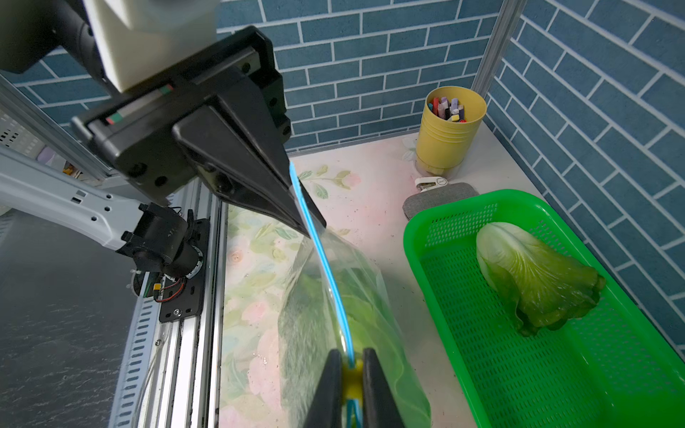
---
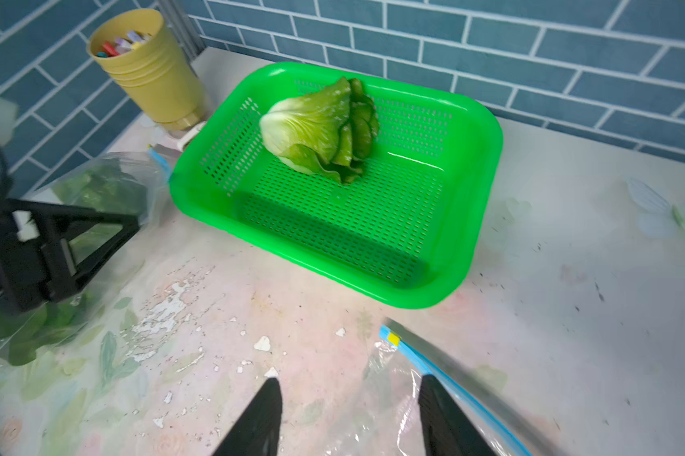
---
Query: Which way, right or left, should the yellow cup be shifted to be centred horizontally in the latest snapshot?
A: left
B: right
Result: B
